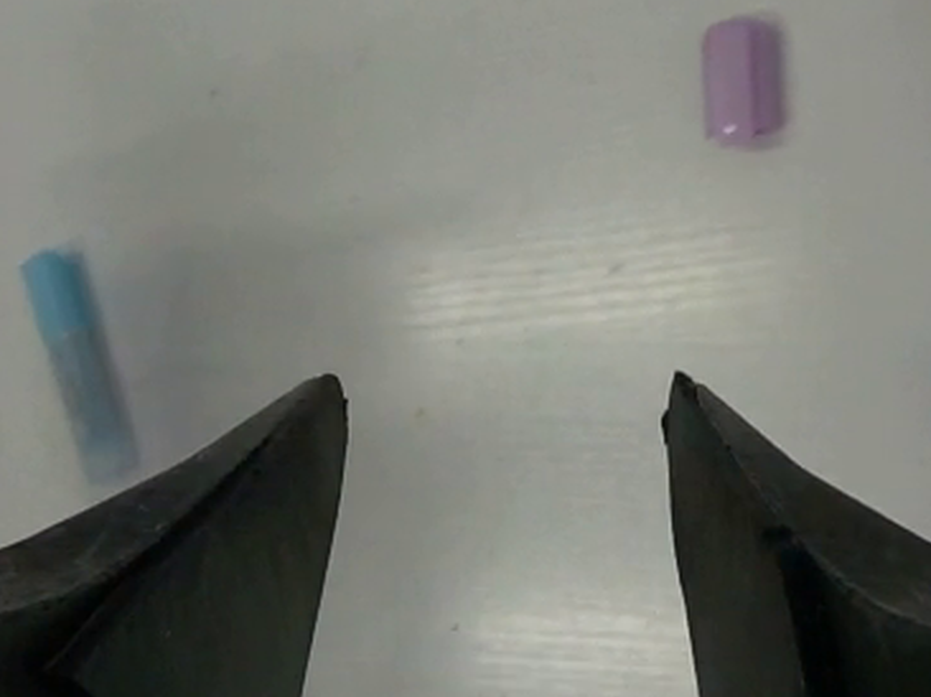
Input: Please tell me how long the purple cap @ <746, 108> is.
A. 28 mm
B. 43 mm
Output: B
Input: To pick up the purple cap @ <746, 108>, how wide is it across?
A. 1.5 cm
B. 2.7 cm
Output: B
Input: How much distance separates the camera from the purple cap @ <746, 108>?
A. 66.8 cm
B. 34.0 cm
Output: B
